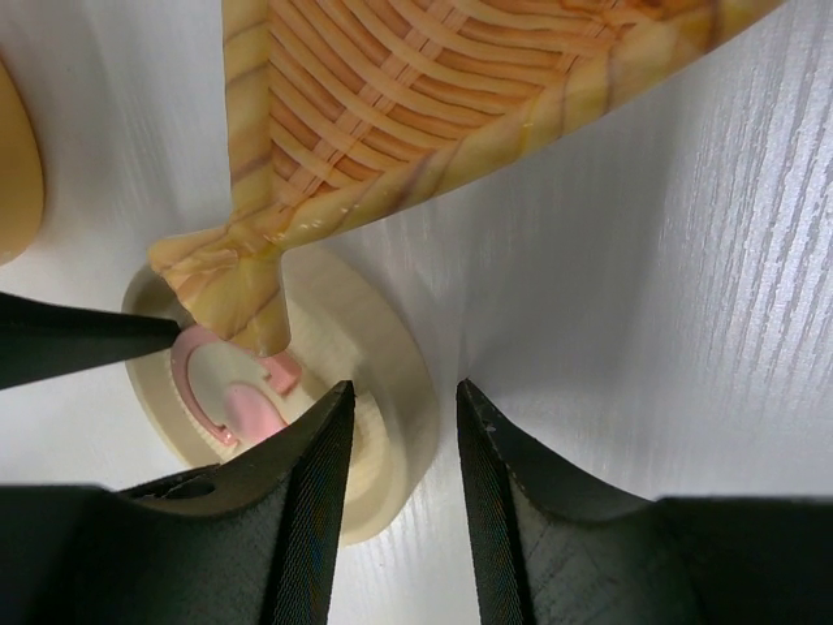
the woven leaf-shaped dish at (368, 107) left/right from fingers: 5 mm to the left
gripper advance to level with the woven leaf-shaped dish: 7 mm
